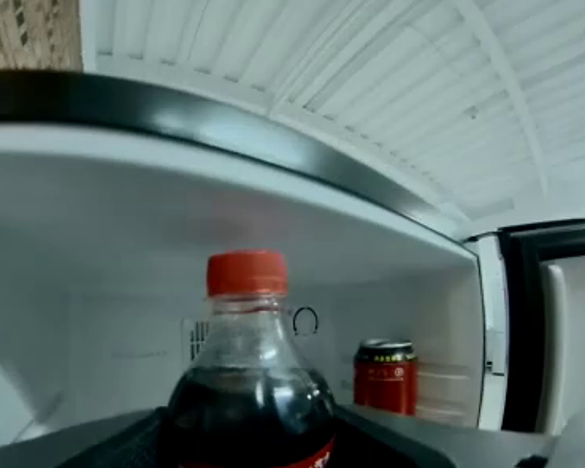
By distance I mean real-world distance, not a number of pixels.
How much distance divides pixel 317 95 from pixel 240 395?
6.878 feet

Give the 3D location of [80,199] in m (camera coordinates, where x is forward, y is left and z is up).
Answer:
(0.055, 0.062, 0.014)

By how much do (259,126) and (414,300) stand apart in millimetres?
264

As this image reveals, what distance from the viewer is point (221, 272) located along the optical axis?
0.097m

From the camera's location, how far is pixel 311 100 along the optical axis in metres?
1.876

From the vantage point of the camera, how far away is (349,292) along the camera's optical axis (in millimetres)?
330

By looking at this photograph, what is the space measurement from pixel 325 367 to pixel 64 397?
0.324 meters

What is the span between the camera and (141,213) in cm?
7.2

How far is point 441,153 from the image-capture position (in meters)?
2.538

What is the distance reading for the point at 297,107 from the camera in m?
1.903

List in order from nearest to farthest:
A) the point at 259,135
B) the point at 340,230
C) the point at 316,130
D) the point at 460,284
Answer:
the point at 259,135, the point at 340,230, the point at 460,284, the point at 316,130

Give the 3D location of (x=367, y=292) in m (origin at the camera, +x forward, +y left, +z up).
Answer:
(0.313, -0.100, -0.074)

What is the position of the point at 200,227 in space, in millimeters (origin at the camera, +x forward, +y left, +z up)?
(91, 36, 3)

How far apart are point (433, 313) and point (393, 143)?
2541 mm

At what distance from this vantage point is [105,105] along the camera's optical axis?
5.0 centimetres

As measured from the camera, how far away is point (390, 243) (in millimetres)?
143

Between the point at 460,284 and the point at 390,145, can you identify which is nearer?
the point at 460,284

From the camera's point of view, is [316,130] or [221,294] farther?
[316,130]

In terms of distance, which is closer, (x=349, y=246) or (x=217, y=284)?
(x=217, y=284)

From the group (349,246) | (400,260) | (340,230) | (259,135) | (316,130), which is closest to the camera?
(259,135)

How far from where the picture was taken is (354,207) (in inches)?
3.98

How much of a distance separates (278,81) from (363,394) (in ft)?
6.449

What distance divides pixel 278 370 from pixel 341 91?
6.862ft
